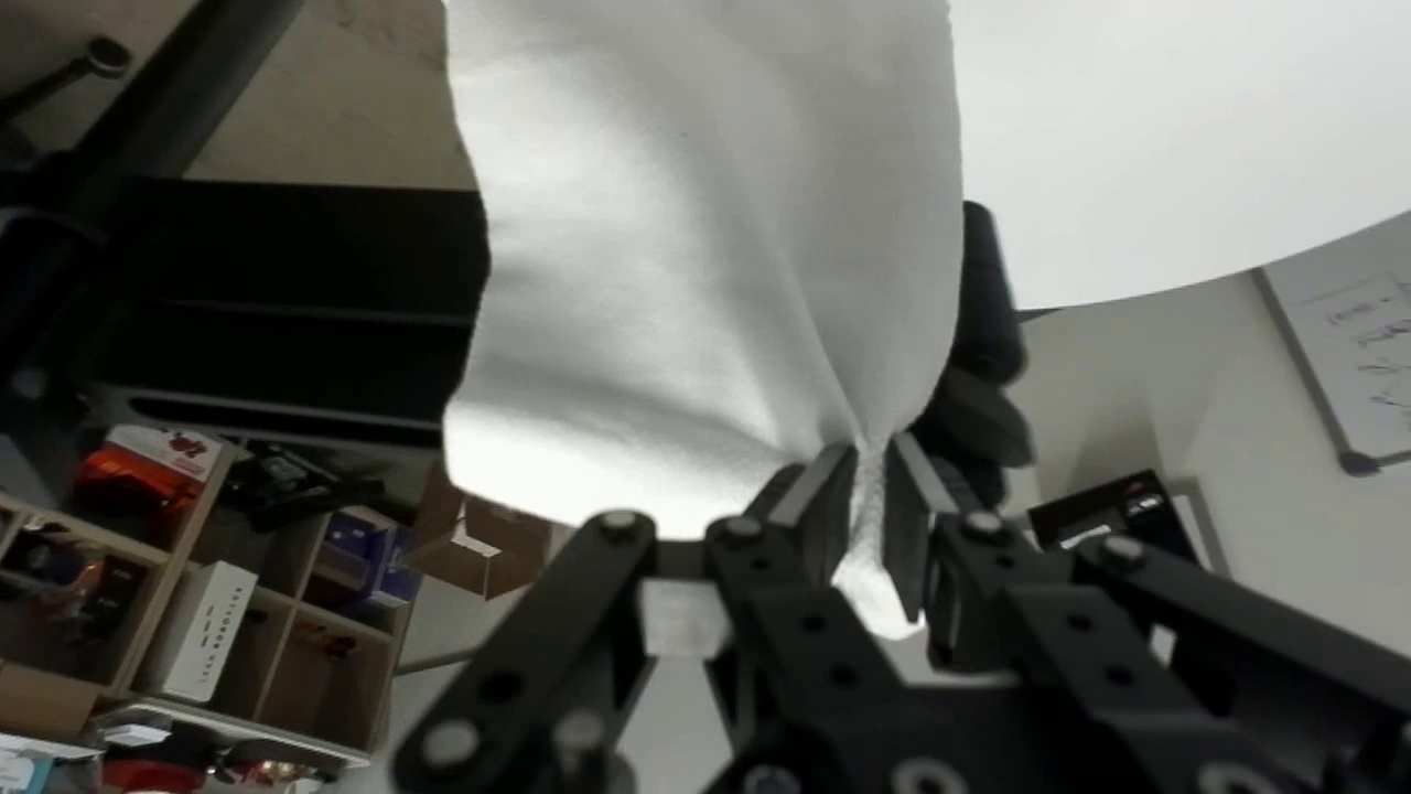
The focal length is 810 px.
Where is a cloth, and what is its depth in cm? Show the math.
Location: (693, 222)
Edges: (477, 319), (955, 319)
Span in the image = 955 - 477 = 478 px
Actual span ~ 10.5 cm
Depth = focal length * actual span / span in the image = 810 * 10.5 / 478 = 17.8 cm
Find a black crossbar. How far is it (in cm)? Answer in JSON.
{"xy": [298, 266], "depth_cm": 22.2}
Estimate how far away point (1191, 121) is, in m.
0.606
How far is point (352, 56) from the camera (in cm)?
147.6
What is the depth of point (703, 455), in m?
0.167
